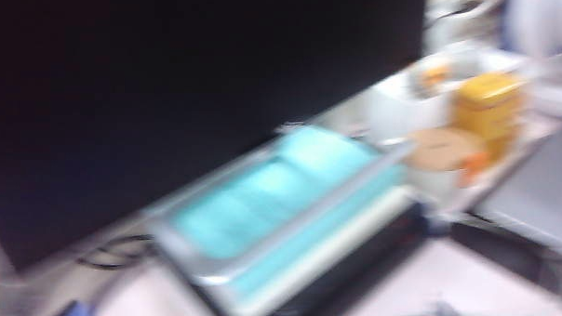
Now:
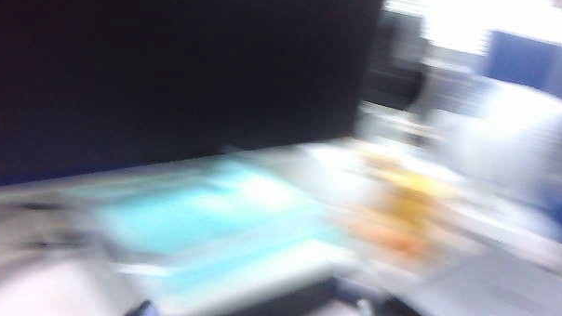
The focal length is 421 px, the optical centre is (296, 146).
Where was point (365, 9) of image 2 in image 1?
out of view
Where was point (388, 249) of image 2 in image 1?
[464, 172]
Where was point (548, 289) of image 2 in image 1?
out of view
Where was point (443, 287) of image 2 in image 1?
[534, 193]
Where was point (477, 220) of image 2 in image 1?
[559, 101]
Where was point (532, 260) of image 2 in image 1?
out of view
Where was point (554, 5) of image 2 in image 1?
out of view
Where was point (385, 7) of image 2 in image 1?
out of view
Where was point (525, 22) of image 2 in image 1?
out of view
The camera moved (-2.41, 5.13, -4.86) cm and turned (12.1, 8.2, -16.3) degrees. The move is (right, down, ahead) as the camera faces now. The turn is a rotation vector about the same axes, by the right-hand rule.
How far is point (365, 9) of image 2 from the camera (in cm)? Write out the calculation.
In image 1: out of view, so can't triangulate
Estimated depth ≈ 51.5 cm
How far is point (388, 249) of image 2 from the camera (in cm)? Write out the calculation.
In image 1: (464, 172)
Lens distortion: small
Without the rotation = (464, 172) rotated by (-12.1, -8.2, 16.3) degrees = (378, 298)
Disparity in y = 298 - 249 = 49 px
Pixels from centre = 298 - 146 = 152 px
Depth = (focal length · move down - pixels from centre · move ahead) / disparity = (421 · 5.13 - 152 · (-4.86)) / 49 = (2159.73 - (-738.72)) / 49 = 2898.45 / 49 = 59.2 cm
